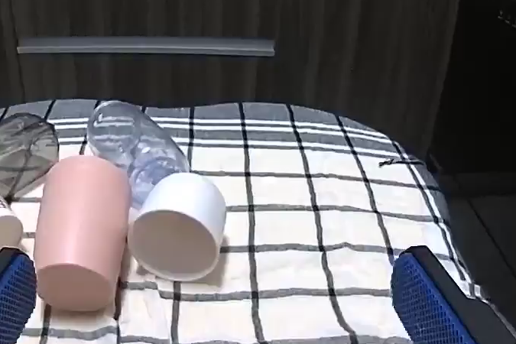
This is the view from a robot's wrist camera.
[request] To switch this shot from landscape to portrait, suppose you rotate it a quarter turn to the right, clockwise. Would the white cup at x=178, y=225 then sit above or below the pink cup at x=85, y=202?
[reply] below
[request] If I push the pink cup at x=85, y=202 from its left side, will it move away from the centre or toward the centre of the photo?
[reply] toward the centre
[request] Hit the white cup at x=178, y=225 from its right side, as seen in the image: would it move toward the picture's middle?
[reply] no
